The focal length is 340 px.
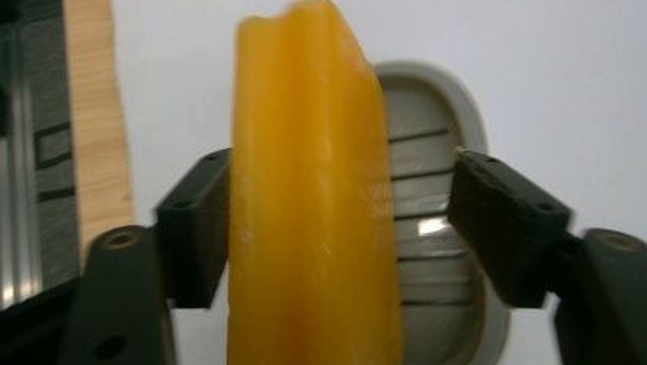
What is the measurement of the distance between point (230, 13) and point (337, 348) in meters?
0.192

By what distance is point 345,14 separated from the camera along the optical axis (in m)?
0.193

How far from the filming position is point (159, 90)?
189mm

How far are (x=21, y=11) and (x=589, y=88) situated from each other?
43.60 inches

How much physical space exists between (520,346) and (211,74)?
0.208 meters

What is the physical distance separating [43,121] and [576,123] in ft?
3.075

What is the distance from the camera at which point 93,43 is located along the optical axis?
0.195 metres

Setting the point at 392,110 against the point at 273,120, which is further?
the point at 392,110

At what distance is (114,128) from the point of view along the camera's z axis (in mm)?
185

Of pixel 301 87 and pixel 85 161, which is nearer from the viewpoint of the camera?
pixel 301 87

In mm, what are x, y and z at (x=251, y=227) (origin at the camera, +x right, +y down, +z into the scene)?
(-16, 10, 74)

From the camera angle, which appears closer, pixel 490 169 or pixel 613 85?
pixel 490 169

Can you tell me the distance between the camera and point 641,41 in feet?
0.608

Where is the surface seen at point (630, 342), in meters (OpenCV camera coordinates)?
(0.044, 0.023, 0.048)

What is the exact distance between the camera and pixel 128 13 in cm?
19.8

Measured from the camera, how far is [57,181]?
0.711m

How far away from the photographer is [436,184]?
0.136 meters

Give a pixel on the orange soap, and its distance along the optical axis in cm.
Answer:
[310,205], 8.3 cm
